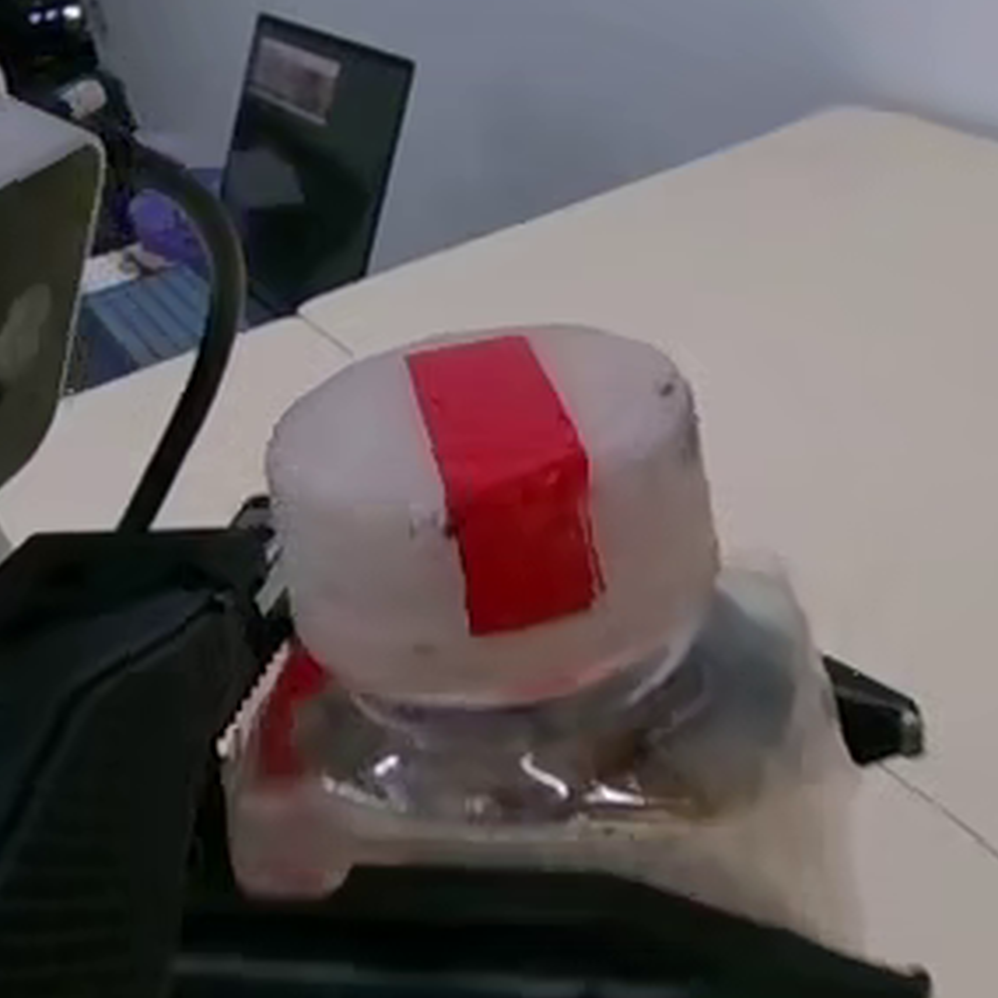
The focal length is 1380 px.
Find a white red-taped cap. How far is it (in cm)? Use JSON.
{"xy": [495, 530], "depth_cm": 10.5}
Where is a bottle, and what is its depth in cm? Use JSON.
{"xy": [534, 677], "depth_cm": 11.0}
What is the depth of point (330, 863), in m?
0.121
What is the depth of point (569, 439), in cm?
10.9
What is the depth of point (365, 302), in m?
0.727
